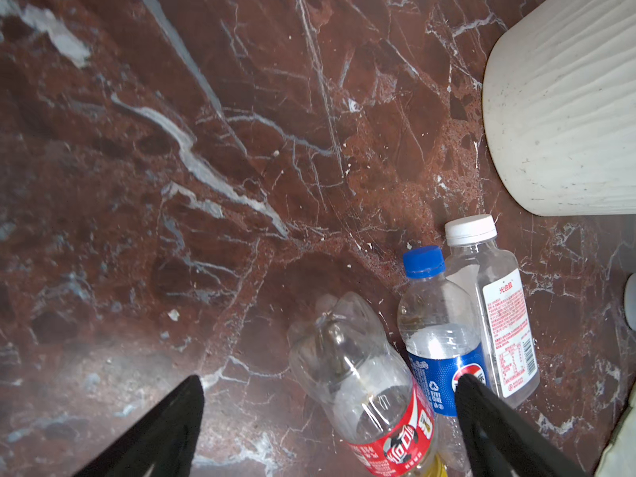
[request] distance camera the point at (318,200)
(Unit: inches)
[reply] ~8.1 in.
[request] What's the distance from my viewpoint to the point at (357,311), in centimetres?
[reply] ~16.2 cm.
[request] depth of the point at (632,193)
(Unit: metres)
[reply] ~0.215 m.
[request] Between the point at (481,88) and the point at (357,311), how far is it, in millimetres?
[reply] ~280 mm.
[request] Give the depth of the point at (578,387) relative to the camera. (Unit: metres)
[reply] ~0.351 m.
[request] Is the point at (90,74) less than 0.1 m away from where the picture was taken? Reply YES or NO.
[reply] NO.
